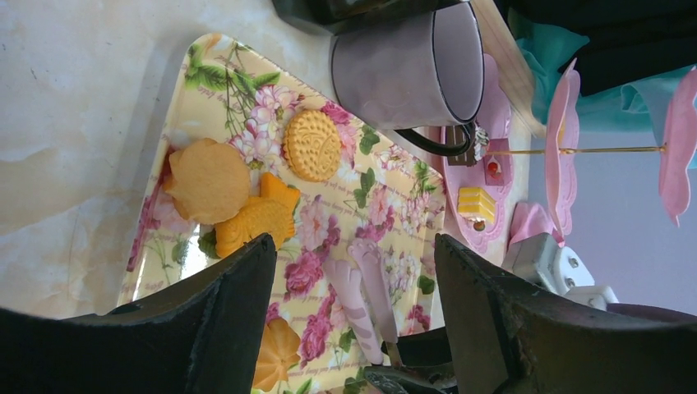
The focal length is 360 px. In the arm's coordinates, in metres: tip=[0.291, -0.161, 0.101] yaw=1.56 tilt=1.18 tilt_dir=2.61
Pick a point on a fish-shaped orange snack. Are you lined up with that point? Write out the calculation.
Fish-shaped orange snack: at (265, 217)
Going straight down, the gripper lands at: (237, 236)
Gap right in the picture ≈ 0.005 m
Gap up in the picture ≈ 0.011 m
Picture right, in the arm's axes = (cos(yaw), sin(yaw)) = (cos(1.56), sin(1.56)) = (0.011, 1.000)
Picture up, in the arm's axes = (-sin(yaw), cos(yaw)) = (-1.000, 0.011)
Move = gap right × picture right + gap up × picture up = 0.005 × (0.011, 1.000) + 0.011 × (-1.000, 0.011) = (-0.011, 0.005) m
New position = tip + move = (0.291, -0.161) + (-0.011, 0.005) = (0.280, -0.156) m
Distance to move = √((-0.011)² + 0.005²) = 0.012 m
Lined up (within 0.02 m)? 0.012 < 0.02, so yes
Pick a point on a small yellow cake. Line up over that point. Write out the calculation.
Small yellow cake: at (475, 201)
Going straight down, the gripper lands at: (237, 236)
Gap right in the picture ≈ 0.302 m
Gap up in the picture ≈ 0.032 m
Picture right, in the arm's axes = (cos(yaw), sin(yaw)) = (cos(1.56), sin(1.56)) = (0.011, 1.000)
Picture up, in the arm's axes = (-sin(yaw), cos(yaw)) = (-1.000, 0.011)
Move = gap right × picture right + gap up × picture up = 0.302 × (0.011, 1.000) + 0.032 × (-1.000, 0.011) = (-0.029, 0.302) m
New position = tip + move = (0.291, -0.161) + (-0.029, 0.302) = (0.262, 0.141) m
Distance to move = √((-0.029)² + 0.302²) = 0.303 m
Lined up before moving (within 0.02 m)? 0.303 ≥ 0.02, so no
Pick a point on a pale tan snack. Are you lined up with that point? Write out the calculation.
Pale tan snack: at (206, 185)
Going straight down, the gripper lands at: (237, 236)
Gap right in the picture ≈ -0.030 m
Gap up in the picture ≈ 0.027 m
Picture right, in the arm's axes = (cos(yaw), sin(yaw)) = (cos(1.56), sin(1.56)) = (0.011, 1.000)
Picture up, in the arm's axes = (-sin(yaw), cos(yaw)) = (-1.000, 0.011)
Move = gap right × picture right + gap up × picture up = -0.030 × (0.011, 1.000) + 0.027 × (-1.000, 0.011) = (-0.027, -0.030) m
New position = tip + move = (0.291, -0.161) + (-0.027, -0.030) = (0.264, -0.191) m
Distance to move = √((-0.027)² + (-0.030)²) = 0.040 m
Lined up (within 0.02 m)? 0.040 ≥ 0.02, so no
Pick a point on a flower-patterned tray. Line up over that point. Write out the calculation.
Flower-patterned tray: at (238, 98)
Going straight down, the gripper lands at: (237, 236)
Gap right in the picture ≈ -0.005 m
Gap up in the picture ≈ 0.080 m
Picture right, in the arm's axes = (cos(yaw), sin(yaw)) = (cos(1.56), sin(1.56)) = (0.011, 1.000)
Picture up, in the arm's axes = (-sin(yaw), cos(yaw)) = (-1.000, 0.011)
Move = gap right × picture right + gap up × picture up = -0.005 × (0.011, 1.000) + 0.080 × (-1.000, 0.011) = (-0.080, -0.004) m
New position = tip + move = (0.291, -0.161) + (-0.080, -0.004) = (0.211, -0.165) m
Distance to move = √((-0.080)² + (-0.004)²) = 0.080 m
Lined up before moving (within 0.02 m)? 0.080 ≥ 0.02, so no
